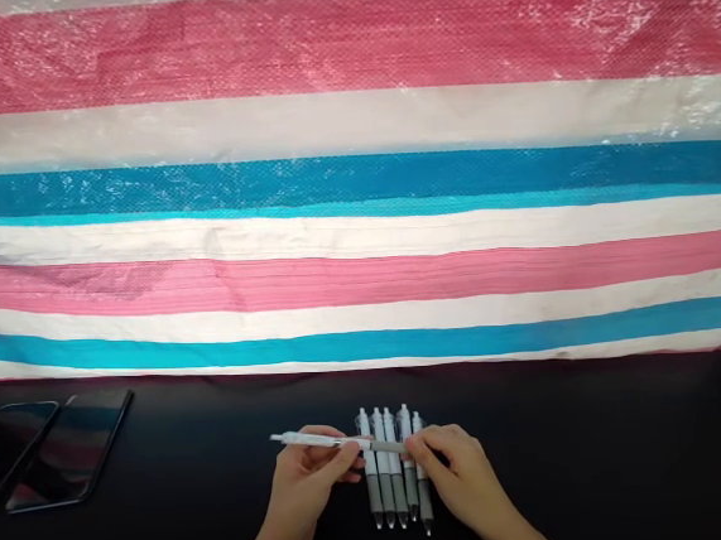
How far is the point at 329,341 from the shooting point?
466mm

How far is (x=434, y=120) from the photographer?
0.282m

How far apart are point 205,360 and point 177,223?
0.760 feet

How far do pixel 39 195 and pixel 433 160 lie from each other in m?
0.326

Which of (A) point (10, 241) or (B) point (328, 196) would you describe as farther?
(A) point (10, 241)

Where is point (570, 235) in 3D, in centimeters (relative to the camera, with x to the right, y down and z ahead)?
(19.3, -4.3, 37.1)

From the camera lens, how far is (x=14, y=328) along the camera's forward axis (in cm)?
43.7

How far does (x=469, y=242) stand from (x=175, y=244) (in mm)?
273

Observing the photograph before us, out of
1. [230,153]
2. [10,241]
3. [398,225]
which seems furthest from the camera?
[10,241]

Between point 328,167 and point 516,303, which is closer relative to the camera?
point 328,167

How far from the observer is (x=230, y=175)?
302 millimetres

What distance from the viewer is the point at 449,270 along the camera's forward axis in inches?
15.22

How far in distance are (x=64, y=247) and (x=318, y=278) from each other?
0.254 m

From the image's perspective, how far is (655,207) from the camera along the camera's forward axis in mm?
364

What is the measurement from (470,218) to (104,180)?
0.303 metres

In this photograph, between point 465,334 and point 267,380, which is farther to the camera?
point 267,380

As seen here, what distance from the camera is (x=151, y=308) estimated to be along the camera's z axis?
1.303 feet

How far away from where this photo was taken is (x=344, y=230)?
348mm

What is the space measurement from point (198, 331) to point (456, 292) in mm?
274

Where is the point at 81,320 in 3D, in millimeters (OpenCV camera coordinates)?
(-292, 69, 412)

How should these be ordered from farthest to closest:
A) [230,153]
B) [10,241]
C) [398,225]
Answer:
[10,241] → [398,225] → [230,153]

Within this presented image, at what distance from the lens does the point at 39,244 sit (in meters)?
0.379

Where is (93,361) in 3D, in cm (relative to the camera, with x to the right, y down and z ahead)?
(-32.8, 14.8, 48.6)
